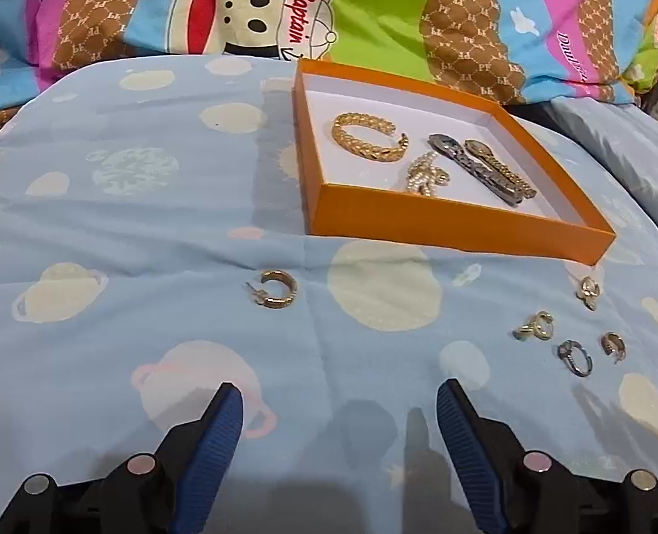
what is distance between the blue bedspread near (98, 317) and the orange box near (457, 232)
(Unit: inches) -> 6.8 inches
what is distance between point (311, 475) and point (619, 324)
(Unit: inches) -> 8.3 inches
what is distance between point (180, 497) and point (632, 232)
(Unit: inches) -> 16.3 inches
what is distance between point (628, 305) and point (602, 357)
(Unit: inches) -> 2.9 inches
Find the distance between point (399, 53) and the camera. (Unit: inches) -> 18.6 inches
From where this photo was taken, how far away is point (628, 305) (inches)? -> 8.3 inches
